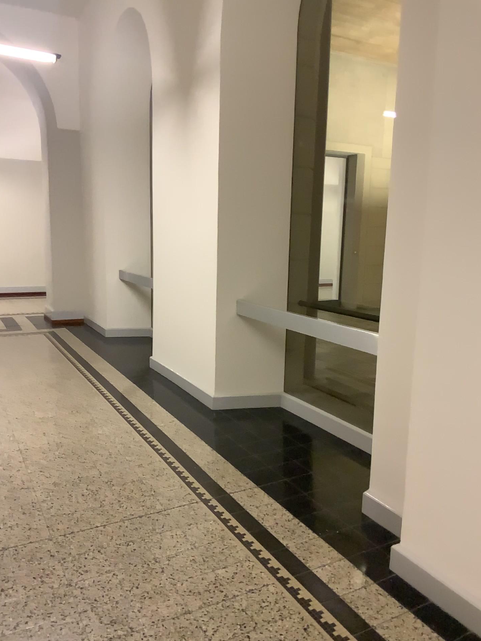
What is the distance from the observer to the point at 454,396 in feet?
6.92

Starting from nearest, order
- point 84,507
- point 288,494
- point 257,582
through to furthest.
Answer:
point 257,582 → point 84,507 → point 288,494

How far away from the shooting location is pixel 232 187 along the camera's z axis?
14.4ft

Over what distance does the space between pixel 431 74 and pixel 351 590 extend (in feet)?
7.34

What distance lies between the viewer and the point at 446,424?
2155 mm

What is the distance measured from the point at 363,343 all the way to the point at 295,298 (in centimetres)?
164

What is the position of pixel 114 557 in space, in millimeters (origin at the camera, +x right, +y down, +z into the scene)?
(-587, 1104, 2499)

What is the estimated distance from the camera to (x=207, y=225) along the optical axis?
178 inches

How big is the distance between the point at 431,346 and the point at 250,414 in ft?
8.20

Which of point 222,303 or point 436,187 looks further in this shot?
point 222,303

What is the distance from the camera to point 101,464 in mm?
3481

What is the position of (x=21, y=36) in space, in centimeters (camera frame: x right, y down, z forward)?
(-172, -222, 415)

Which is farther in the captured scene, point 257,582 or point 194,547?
point 194,547

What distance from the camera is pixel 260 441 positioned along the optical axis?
3928mm

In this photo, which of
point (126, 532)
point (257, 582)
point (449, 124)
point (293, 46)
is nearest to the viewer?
point (449, 124)

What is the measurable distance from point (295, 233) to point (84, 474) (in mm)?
2579

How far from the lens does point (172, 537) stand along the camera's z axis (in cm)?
268

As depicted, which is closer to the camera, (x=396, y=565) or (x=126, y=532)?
(x=396, y=565)

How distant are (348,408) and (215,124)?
256cm

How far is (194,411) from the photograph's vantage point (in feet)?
14.9

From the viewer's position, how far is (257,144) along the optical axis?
4.35 meters

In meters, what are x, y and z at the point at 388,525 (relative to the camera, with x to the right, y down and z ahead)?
(0.74, 1.01, 2.66)

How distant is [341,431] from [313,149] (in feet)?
7.91
